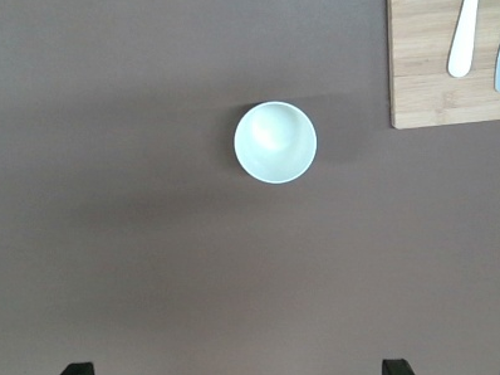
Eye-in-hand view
[request] For the TCP to reach the bamboo cutting board at 418,76, what translation is needed in the TCP frame?
[reply] Right: 16.6 cm, up: 13.7 cm, forward: 34.9 cm.
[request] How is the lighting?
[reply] Dim, with soft shadows
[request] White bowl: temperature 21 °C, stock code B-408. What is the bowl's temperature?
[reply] The bowl's temperature is 21 °C.
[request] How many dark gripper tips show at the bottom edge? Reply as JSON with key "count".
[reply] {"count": 2}
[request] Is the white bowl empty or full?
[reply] Empty
